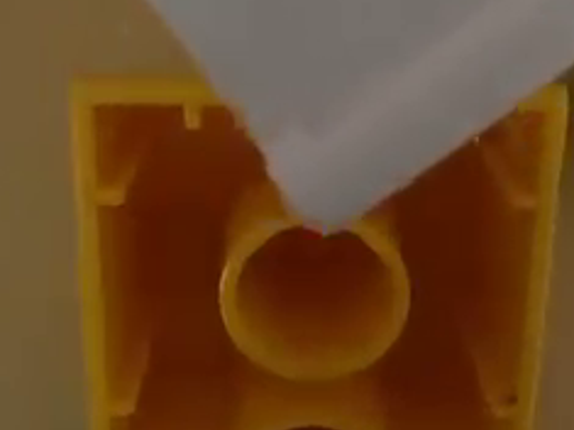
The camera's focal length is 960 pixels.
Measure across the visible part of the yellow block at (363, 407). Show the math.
Real span ≈ 3.2 cm
Opposite edges: (92, 401), (534, 411)
Span in pixels = √((534 - 92)² + (411 - 401)²) = 442 px
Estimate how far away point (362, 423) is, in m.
0.071
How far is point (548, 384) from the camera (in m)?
0.097
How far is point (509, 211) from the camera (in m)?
0.068
